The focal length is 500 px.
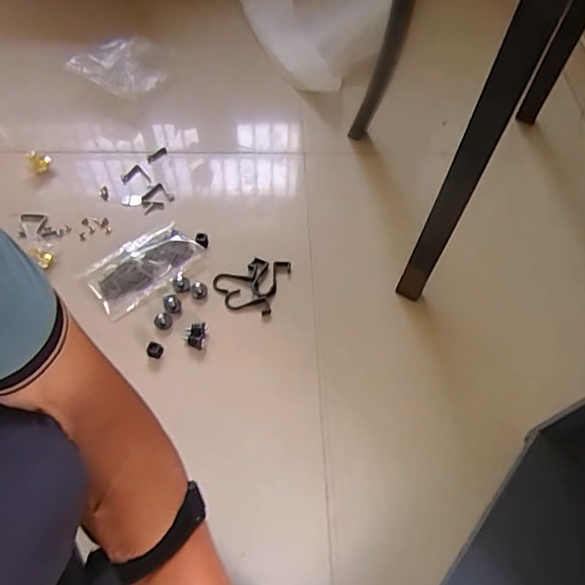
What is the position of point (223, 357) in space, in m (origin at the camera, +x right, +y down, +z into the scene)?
(-0.081, 0.076, 0.587)

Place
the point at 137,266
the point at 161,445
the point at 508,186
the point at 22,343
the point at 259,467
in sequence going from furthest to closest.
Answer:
the point at 508,186, the point at 137,266, the point at 259,467, the point at 161,445, the point at 22,343

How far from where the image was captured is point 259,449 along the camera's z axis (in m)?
0.54

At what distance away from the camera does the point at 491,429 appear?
2.069ft

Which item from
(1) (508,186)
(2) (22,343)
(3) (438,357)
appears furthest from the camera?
(1) (508,186)

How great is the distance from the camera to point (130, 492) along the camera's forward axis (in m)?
0.33

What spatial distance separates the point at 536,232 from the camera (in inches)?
30.31

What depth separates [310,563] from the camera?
18.73 inches

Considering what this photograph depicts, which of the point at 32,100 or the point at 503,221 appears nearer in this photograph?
the point at 503,221

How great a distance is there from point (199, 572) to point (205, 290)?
1.105 ft

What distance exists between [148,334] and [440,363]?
15.75 inches

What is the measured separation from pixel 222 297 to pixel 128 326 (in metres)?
0.12

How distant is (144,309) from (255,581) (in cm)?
32.1

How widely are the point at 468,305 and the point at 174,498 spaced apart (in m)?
0.54

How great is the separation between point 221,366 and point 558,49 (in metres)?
0.60

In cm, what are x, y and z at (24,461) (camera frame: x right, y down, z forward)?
(-13.8, 8.7, 25.7)

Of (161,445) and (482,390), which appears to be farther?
(482,390)

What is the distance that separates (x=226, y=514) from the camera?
49.9cm

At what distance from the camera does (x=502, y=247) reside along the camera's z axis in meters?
0.78

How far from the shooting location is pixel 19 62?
86.4 cm

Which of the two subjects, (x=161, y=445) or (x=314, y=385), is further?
(x=314, y=385)

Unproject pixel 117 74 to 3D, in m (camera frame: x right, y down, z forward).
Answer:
(-0.280, -0.349, 0.799)

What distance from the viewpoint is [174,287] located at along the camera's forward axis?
620mm
